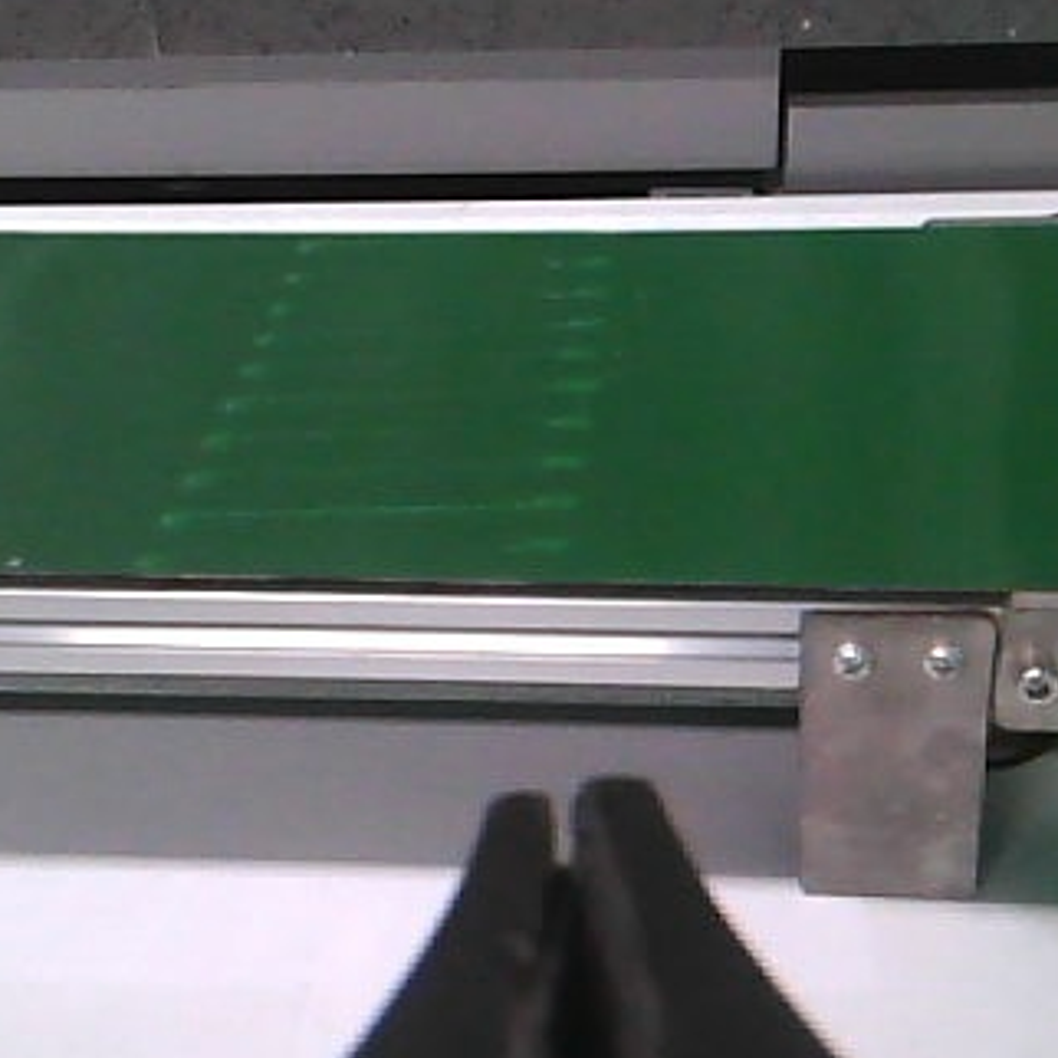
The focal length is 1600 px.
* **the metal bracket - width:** 3.2 centimeters
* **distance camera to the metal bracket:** 28.7 centimeters
